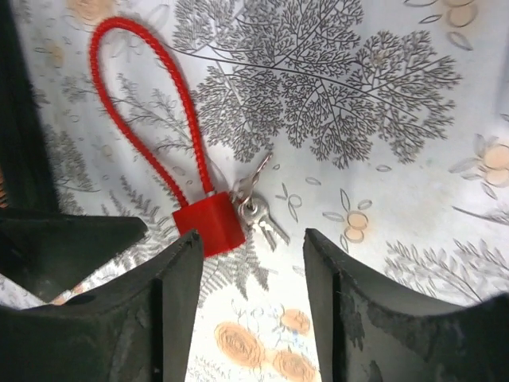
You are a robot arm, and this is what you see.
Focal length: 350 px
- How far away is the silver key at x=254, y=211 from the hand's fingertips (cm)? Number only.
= 3.9
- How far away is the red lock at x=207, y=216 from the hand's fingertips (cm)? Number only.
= 4.0
